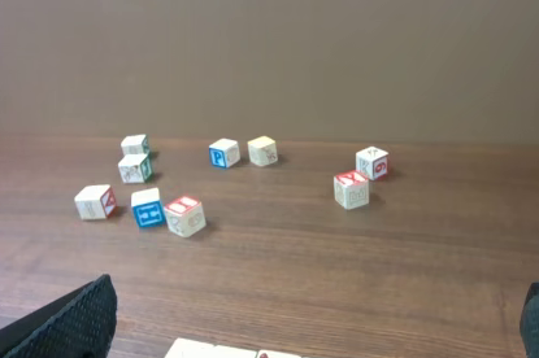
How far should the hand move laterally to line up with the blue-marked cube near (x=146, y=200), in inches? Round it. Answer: Close to 8 inches to the left.
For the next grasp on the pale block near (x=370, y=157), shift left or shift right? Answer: I'd say right.
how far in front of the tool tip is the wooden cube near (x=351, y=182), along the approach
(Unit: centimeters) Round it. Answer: 34 centimeters.
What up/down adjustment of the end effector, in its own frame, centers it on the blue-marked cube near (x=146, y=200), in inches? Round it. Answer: Move the gripper 7 inches down.
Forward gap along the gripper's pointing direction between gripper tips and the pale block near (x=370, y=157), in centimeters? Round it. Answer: 40 centimeters along the approach axis.
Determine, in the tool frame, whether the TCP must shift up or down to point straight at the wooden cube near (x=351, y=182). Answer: It's down in the gripper's frame.
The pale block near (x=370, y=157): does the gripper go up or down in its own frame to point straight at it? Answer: The gripper should go down.
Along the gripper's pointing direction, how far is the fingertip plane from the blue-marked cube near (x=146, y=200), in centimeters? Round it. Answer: 32 centimeters more.
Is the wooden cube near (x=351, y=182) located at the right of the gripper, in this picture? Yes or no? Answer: yes
